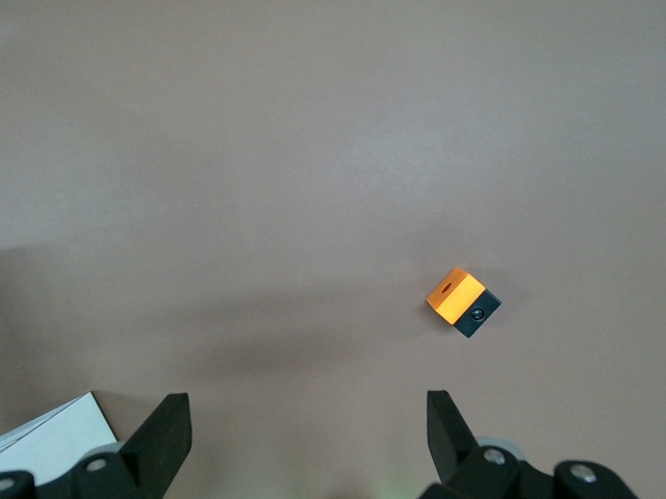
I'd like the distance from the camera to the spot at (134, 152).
about 64.0 cm
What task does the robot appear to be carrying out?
Reaching to pick up a small block
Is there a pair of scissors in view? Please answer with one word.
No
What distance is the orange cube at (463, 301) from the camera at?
about 57.2 cm
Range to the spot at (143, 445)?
about 11.6 cm
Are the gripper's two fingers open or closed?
The gripper's two fingers are open, with a wide gap between them.
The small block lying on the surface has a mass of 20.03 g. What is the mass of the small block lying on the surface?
20.03 g
